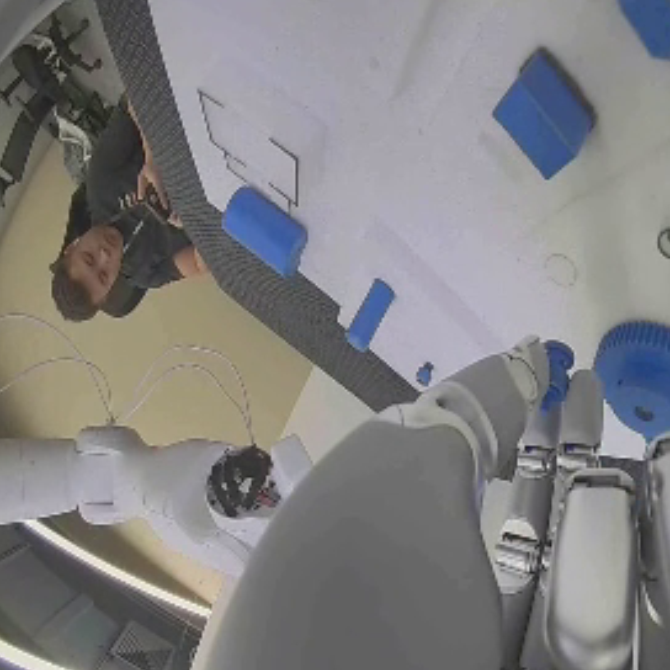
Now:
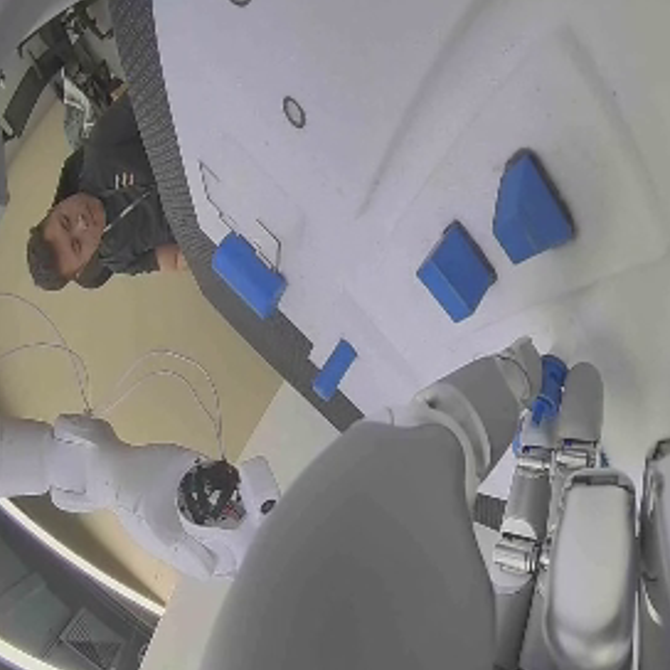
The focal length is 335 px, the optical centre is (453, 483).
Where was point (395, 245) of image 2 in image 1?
[448, 117]
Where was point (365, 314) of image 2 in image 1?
[405, 236]
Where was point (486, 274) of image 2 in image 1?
[583, 116]
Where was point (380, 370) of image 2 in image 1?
[422, 309]
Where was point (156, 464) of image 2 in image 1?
[183, 461]
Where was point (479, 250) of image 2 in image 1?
[573, 82]
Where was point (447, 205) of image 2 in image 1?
[525, 32]
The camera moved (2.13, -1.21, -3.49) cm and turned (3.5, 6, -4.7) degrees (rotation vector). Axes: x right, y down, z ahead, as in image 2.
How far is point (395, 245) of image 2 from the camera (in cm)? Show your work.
Match in image 1: (448, 117)
Lens distortion: too large to triangulate
Estimated depth ≈ 12.8 cm
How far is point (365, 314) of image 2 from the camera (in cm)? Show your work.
Match in image 1: (405, 236)
Lens distortion: too large to triangulate
Estimated depth ≈ 19.6 cm
